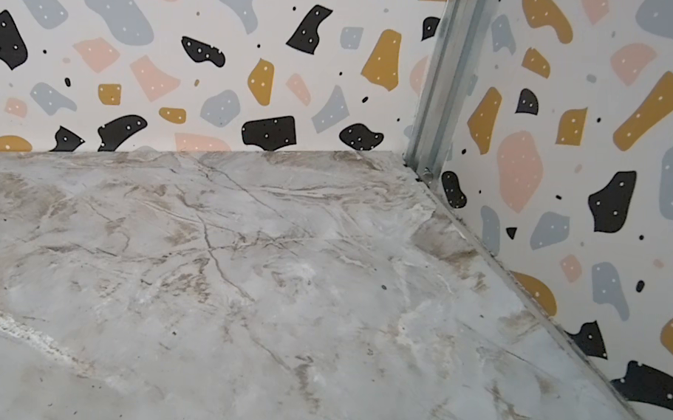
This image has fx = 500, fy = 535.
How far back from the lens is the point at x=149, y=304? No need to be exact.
The depth is 281 mm.

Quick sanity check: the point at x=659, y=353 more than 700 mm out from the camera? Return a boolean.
false

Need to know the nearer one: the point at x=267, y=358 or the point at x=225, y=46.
That would be the point at x=267, y=358.

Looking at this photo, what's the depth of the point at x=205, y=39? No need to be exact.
I'd say 451 mm.

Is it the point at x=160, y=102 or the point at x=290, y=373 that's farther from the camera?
That would be the point at x=160, y=102.

